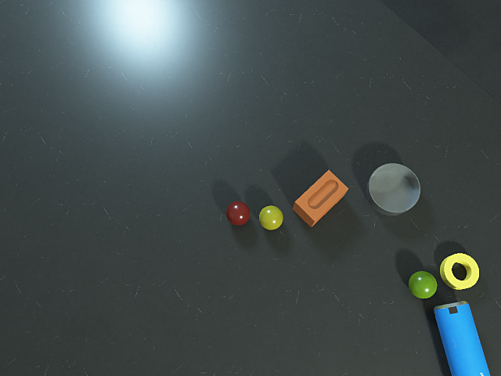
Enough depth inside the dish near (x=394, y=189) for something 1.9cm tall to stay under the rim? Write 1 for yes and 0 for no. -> 1
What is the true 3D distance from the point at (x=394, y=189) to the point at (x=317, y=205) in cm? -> 15.0
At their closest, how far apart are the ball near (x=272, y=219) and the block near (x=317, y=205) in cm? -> 2.3
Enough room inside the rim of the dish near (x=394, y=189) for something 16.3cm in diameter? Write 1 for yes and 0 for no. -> 0
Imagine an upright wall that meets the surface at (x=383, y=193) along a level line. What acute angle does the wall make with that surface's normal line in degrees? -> 0
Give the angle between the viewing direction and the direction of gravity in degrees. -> 16
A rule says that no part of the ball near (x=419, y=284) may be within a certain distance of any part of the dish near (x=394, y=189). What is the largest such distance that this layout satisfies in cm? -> 9.8
